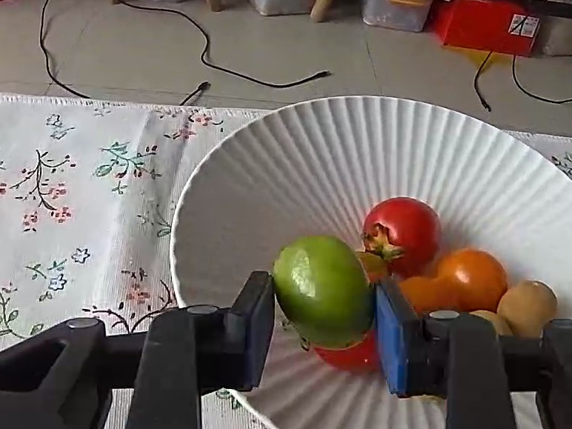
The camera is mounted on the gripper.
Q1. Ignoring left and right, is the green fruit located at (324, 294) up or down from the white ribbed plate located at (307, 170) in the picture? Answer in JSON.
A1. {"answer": "down"}

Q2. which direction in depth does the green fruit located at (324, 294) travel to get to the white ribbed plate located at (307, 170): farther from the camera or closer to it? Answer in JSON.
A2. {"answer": "farther"}

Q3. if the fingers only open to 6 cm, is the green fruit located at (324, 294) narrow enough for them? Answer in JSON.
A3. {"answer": true}

